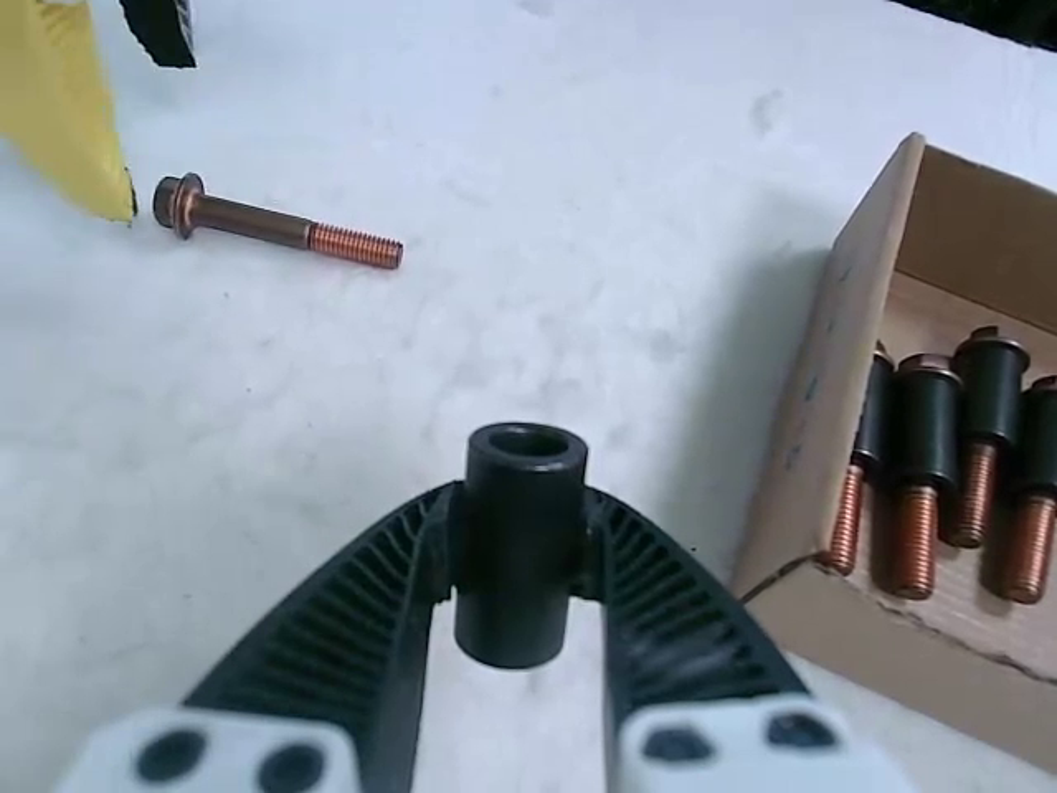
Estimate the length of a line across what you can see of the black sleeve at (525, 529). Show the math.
Physical size ~ 4.4 cm
Endpoints: (525, 423), (525, 669)
Size in the image = 669 - 423 = 246 px
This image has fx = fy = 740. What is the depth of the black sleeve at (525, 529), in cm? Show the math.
Depth = focal length * physical size / size in the image = 740 * 4.4 / 246 = 13.2 cm
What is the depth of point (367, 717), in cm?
8.1
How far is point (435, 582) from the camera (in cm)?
11.6
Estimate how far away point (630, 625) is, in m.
0.095
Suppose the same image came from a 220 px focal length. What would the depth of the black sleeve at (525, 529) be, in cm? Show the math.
Depth = focal length * physical size / size in the image = 220 * 4.4 / 246 = 3.9 cm
